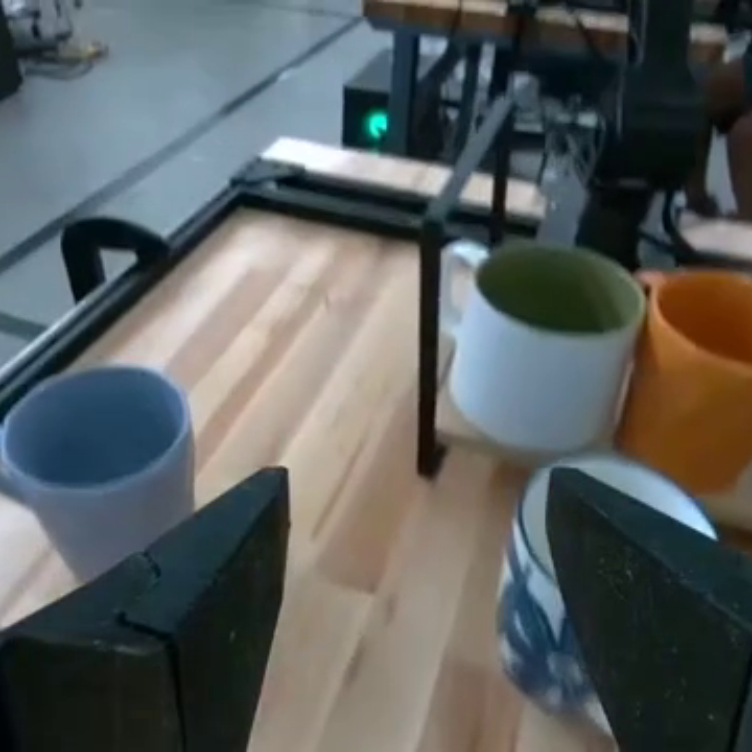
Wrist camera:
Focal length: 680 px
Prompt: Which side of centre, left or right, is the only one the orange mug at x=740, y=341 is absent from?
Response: Left.

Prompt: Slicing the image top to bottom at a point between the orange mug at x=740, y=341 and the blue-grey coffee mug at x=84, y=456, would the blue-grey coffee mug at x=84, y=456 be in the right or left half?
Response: Left.

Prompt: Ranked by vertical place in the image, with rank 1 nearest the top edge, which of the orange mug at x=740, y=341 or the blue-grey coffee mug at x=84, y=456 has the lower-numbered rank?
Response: The orange mug.

